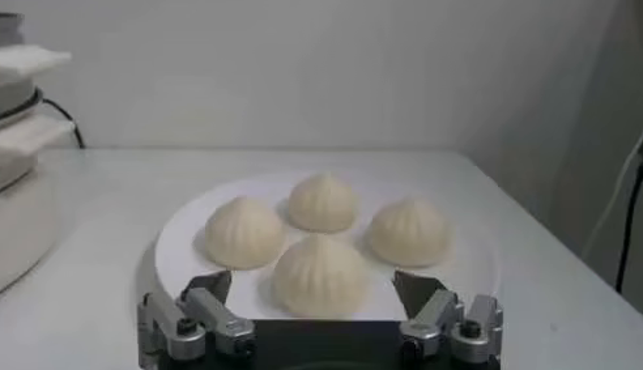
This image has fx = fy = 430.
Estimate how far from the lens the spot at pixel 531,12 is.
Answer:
The depth is 62.1 centimetres.
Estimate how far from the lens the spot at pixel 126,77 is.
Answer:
The depth is 62.6 centimetres.
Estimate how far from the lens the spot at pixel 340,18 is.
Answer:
The depth is 61.1 centimetres.
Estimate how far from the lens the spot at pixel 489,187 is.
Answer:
The depth is 66.0 centimetres.
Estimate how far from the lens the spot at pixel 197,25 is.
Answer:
The depth is 60.5 centimetres.
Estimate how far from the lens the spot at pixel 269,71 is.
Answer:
The depth is 63.5 centimetres.
